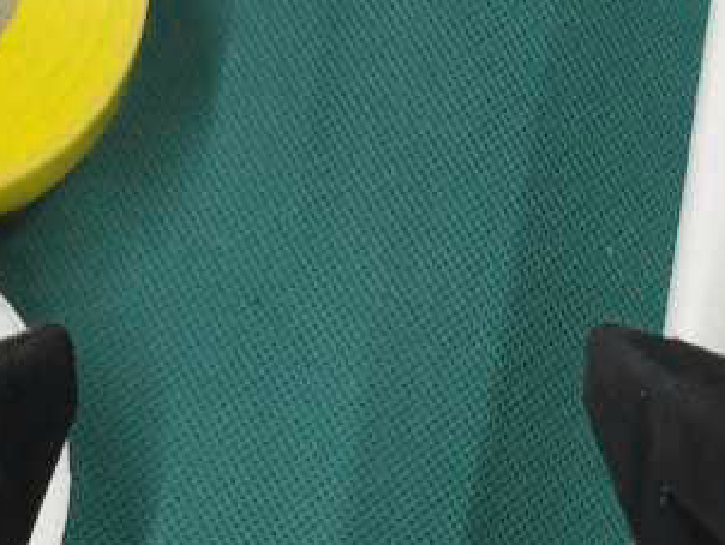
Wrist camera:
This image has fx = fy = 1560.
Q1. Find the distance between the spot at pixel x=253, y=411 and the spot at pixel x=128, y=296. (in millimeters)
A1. about 26 mm

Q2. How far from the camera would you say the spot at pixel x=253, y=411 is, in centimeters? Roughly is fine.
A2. about 24 cm

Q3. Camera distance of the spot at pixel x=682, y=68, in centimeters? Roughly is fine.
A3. about 27 cm

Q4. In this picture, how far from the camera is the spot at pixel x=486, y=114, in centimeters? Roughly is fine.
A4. about 26 cm

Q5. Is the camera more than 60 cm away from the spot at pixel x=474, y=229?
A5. nope

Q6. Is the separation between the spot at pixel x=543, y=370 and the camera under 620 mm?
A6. yep

